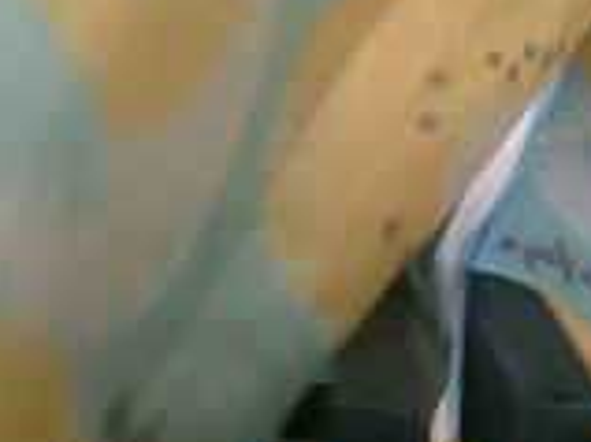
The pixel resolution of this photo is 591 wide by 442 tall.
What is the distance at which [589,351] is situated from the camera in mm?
138

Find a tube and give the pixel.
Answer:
[481,235]

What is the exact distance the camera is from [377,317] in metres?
0.09

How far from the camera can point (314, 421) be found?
81 millimetres

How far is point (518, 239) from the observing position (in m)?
0.15

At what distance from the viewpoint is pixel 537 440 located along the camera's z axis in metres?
0.07

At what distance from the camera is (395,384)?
0.08 m
